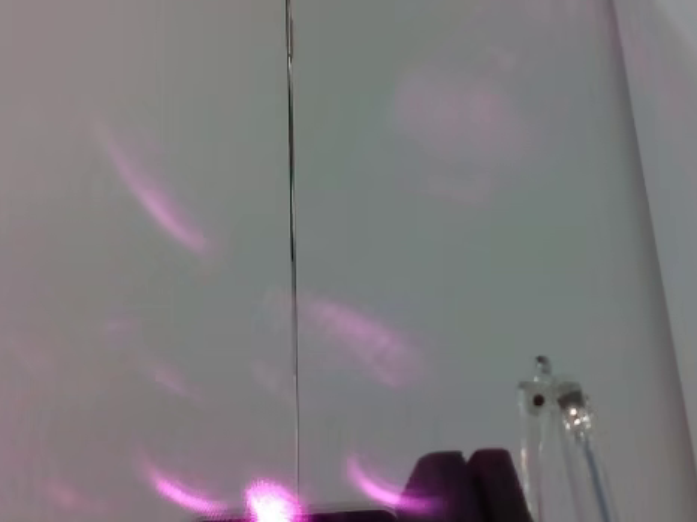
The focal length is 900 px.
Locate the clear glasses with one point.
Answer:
[567, 488]

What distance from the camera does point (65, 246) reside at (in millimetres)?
805

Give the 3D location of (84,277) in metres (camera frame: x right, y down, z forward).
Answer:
(-0.226, 0.014, 0.798)

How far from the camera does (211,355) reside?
79.0cm

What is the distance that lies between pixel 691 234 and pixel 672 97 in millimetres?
132

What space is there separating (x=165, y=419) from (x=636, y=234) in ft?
1.567

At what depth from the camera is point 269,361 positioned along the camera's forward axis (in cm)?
79.5

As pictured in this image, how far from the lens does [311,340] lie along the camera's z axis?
0.806 metres

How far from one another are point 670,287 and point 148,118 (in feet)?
1.694

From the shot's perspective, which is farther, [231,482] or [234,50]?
[234,50]

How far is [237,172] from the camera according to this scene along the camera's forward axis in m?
0.846

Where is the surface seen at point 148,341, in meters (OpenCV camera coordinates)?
(-0.170, 0.069, 0.787)

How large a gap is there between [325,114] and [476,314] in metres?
0.242

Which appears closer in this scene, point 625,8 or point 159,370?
point 159,370

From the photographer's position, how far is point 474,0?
952mm

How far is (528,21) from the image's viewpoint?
950 mm

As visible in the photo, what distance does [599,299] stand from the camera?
853 millimetres

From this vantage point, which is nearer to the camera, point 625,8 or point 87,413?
point 87,413
